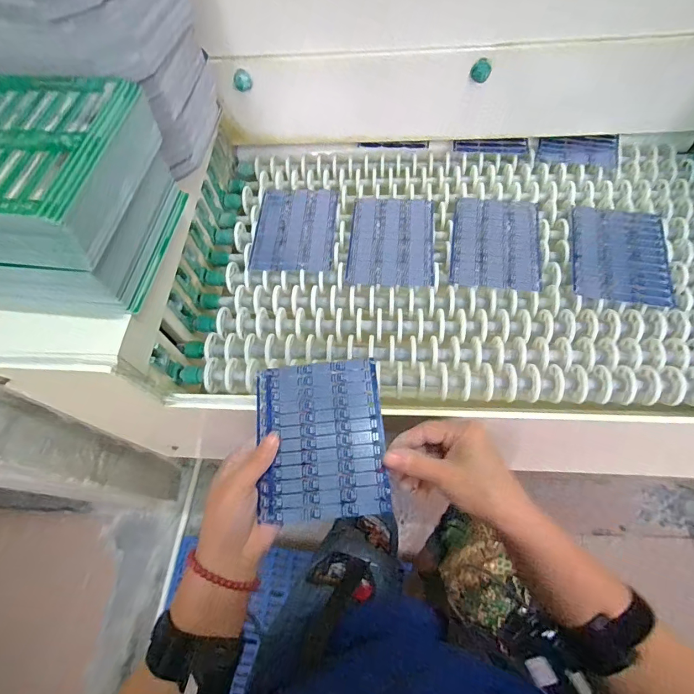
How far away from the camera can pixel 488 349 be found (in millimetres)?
459

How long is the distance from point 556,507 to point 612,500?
0.515 feet

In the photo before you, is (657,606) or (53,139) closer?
(53,139)

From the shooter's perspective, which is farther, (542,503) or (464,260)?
(542,503)

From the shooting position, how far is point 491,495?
12.60 inches

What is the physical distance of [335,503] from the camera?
1.154ft

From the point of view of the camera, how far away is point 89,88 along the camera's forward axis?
1.105 feet

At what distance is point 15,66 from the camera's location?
0.35 metres

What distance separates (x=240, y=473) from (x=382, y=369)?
19.2 cm

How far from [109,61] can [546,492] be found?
57.04 inches

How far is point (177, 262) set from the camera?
0.47m

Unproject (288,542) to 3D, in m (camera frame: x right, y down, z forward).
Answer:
(-0.109, 0.367, 0.747)

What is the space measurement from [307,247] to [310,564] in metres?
0.47

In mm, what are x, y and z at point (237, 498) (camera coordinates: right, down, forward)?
(-93, 129, 340)

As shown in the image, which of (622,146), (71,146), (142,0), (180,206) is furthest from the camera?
(622,146)

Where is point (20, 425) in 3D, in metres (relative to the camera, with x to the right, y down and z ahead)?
(-0.610, 0.146, 0.744)

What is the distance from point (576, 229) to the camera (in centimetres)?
51.0

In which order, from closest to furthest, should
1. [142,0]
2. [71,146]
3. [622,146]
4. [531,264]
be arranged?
[71,146], [142,0], [531,264], [622,146]

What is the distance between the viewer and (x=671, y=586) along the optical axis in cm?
114.5

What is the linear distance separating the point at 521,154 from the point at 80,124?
548 millimetres

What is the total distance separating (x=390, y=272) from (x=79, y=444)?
82.4cm

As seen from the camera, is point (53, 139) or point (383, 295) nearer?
point (53, 139)

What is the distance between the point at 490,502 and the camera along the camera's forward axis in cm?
31.9
